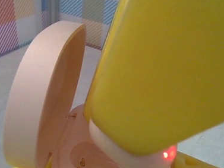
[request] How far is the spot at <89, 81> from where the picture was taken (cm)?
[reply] About 63.4 cm.
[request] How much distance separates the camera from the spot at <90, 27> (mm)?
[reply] Looks like 853 mm.
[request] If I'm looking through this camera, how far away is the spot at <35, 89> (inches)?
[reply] The spot at <35, 89> sits about 2.5 in away.
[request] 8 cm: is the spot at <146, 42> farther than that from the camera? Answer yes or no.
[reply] No.
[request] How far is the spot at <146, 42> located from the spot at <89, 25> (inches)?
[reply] Just about 33.3 in.
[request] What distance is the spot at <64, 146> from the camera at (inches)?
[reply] The camera is 3.2 in from the spot at <64, 146>.
